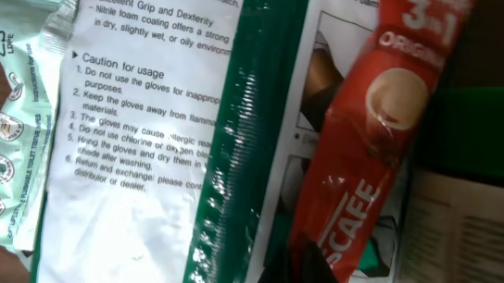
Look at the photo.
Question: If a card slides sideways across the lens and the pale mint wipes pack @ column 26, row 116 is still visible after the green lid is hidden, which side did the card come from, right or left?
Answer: Right.

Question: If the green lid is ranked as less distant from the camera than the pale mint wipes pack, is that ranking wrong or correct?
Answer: Correct.

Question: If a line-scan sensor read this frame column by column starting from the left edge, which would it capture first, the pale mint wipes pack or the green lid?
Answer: The pale mint wipes pack.

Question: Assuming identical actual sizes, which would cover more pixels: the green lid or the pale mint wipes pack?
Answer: The green lid.

